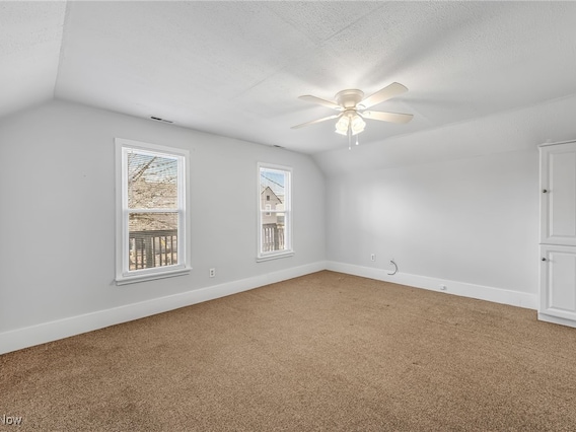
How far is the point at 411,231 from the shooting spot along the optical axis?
4855mm

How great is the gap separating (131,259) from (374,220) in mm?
4097

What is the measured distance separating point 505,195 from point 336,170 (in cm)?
289

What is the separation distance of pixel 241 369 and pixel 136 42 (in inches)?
101

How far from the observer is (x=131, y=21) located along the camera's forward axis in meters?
1.71

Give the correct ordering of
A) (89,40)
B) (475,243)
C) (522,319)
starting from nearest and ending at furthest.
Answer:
(89,40), (522,319), (475,243)

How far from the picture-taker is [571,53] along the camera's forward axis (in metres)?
2.05

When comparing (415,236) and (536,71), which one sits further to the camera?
(415,236)

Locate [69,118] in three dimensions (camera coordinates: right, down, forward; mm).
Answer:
(-2314, -1036, 2967)

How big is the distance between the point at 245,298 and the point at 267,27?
11.3 ft

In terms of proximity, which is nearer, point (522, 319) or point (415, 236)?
point (522, 319)

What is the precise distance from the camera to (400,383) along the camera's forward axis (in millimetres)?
2095

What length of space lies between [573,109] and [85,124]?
17.3ft

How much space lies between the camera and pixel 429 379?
2138mm

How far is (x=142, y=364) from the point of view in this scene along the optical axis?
239cm

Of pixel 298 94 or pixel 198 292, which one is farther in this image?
pixel 198 292

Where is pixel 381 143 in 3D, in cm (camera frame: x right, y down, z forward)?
(154, -119, 457)

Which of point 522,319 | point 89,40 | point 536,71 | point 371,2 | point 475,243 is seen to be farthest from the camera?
point 475,243

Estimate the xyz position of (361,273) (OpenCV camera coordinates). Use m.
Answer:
(1.46, 1.14, 5.50)

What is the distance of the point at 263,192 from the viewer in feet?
16.7

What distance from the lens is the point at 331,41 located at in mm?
1903

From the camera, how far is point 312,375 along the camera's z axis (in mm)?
2213

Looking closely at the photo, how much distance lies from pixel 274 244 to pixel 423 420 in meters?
3.83
